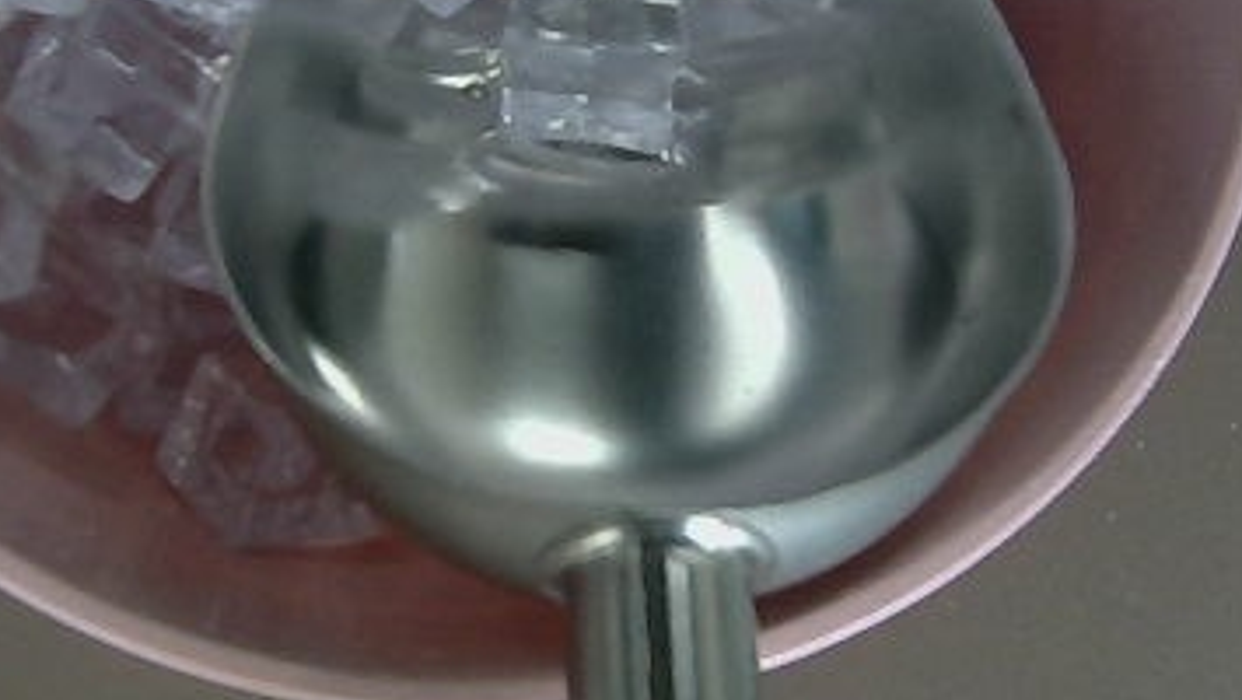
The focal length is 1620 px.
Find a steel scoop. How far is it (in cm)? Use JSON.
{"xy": [645, 386], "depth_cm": 13.3}
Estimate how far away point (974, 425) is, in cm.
14.3
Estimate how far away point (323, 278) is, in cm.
14.4
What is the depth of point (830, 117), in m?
0.15
